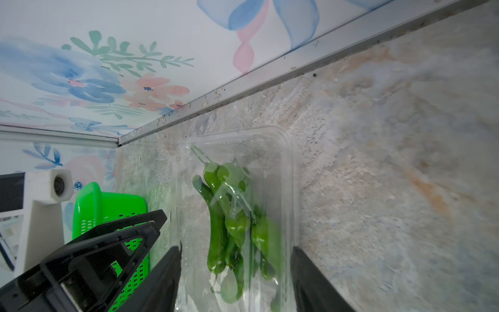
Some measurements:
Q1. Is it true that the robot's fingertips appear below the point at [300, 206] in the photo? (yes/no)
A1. Yes.

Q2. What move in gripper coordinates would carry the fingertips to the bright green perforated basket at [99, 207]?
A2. You'd move 0.246 metres to the left, 0.125 metres down and 0.173 metres forward.

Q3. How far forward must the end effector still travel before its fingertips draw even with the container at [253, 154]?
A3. The container at [253, 154] is 0.126 metres ahead.

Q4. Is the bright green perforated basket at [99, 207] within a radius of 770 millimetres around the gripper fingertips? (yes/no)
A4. Yes.

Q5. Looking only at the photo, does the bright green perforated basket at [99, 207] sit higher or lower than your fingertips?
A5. In the photo, the bright green perforated basket at [99, 207] appears higher than the fingertips.

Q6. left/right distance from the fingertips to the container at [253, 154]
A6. Close to 0.016 metres to the right.

